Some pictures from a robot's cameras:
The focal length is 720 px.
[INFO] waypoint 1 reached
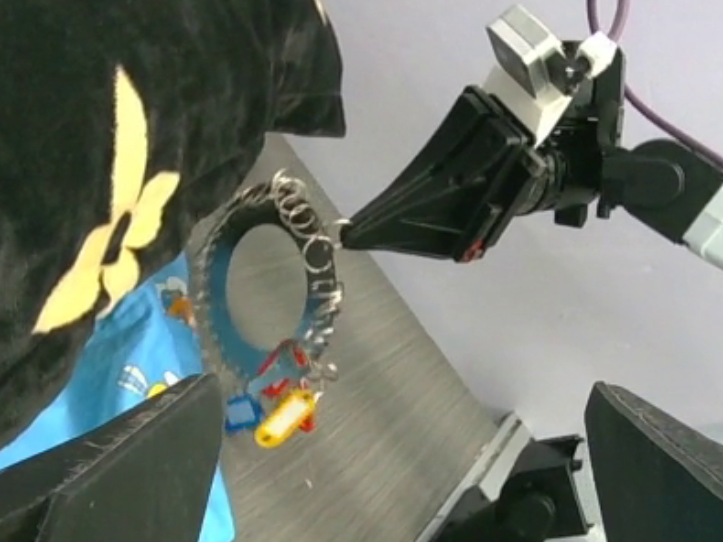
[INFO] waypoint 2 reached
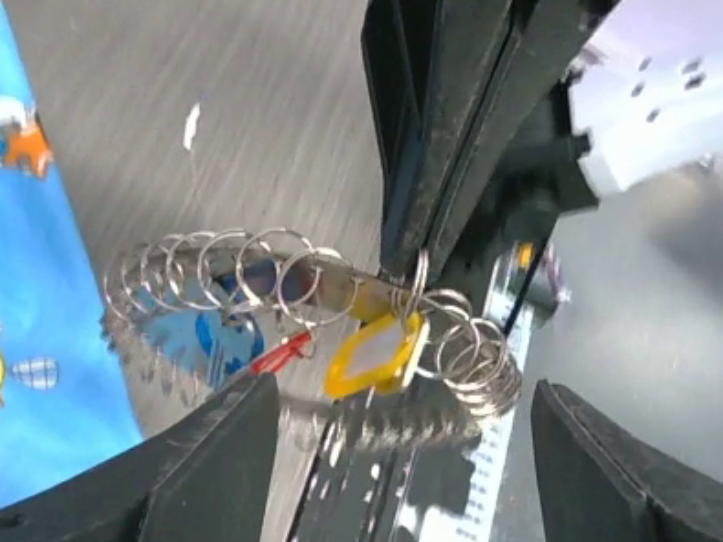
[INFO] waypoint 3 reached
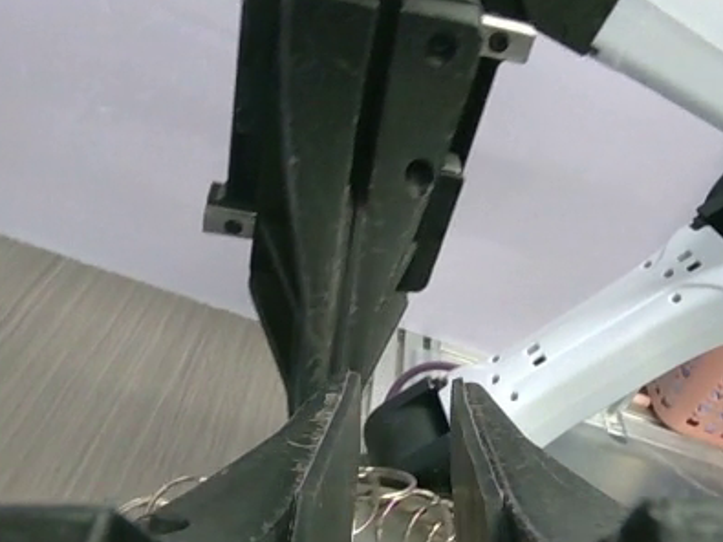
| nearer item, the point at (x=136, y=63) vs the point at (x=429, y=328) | the point at (x=136, y=63) |
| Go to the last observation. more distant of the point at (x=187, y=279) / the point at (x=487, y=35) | the point at (x=187, y=279) |
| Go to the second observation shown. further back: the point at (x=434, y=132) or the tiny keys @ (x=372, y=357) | the tiny keys @ (x=372, y=357) |
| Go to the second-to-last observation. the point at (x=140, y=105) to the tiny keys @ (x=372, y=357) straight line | 32.5 centimetres |
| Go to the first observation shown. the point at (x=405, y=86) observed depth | 91.5 centimetres |
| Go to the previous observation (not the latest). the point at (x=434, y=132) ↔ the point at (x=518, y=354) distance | 37.8 centimetres |
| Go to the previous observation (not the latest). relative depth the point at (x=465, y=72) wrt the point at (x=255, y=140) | -32.7 centimetres |
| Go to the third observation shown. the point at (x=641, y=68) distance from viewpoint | 29.8 centimetres |
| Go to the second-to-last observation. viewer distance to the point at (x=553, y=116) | 41.2 centimetres |
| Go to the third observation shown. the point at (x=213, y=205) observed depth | 23.8 centimetres |
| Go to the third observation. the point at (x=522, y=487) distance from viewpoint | 8.5 centimetres |
